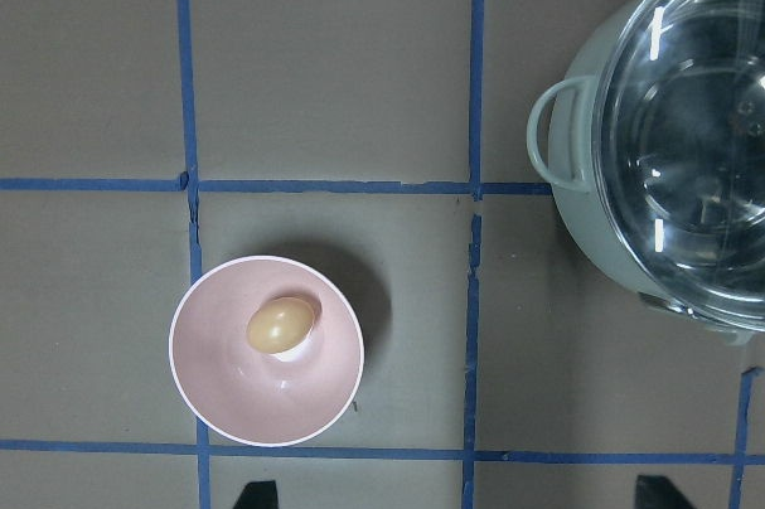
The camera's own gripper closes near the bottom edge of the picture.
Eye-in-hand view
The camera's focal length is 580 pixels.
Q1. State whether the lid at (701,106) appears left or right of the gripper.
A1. right

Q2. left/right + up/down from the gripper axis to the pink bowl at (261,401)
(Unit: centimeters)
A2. left by 13.7 cm; down by 7.8 cm

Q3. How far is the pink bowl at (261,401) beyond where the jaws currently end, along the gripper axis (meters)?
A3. about 0.324 m

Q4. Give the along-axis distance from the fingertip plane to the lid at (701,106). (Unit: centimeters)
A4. about 29.3 cm

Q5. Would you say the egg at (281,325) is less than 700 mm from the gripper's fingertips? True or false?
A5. true

